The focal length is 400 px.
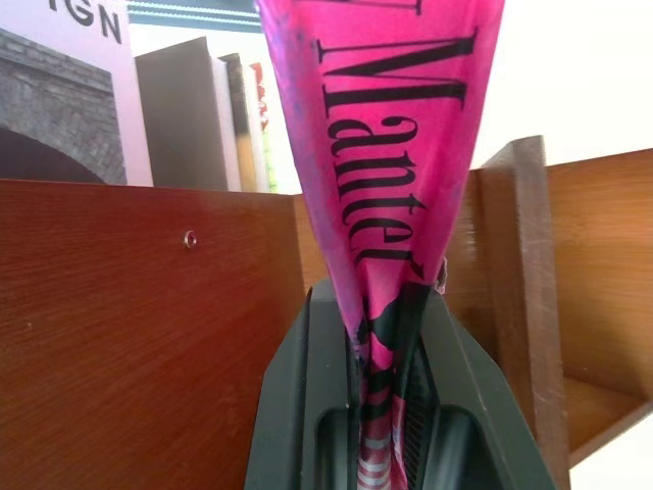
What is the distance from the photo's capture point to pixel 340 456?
0.062 meters

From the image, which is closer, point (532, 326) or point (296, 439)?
point (296, 439)

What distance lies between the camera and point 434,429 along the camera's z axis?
0.062 m

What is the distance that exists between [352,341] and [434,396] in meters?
0.015

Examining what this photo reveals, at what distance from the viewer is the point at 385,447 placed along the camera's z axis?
0.247 feet

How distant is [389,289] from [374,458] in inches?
1.43

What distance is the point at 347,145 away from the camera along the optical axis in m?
0.059

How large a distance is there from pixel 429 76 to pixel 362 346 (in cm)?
4.3

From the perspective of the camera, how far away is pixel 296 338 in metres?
0.073

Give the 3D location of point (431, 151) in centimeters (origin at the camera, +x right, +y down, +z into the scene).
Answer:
(1.5, -1.4, 5.9)

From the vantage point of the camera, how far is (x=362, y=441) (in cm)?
7.5

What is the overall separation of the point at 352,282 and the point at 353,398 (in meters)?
0.018

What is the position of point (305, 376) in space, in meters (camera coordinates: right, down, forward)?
(-0.003, 0.021, 0.065)

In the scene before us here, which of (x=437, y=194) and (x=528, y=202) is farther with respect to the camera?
(x=528, y=202)

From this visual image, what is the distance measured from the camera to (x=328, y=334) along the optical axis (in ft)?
0.235

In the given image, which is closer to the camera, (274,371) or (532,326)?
(274,371)

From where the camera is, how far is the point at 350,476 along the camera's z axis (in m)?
0.064

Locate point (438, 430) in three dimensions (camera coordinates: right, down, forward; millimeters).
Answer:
(17, 28, 61)

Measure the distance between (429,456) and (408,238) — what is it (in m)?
0.035

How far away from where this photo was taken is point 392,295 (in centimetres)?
6.3
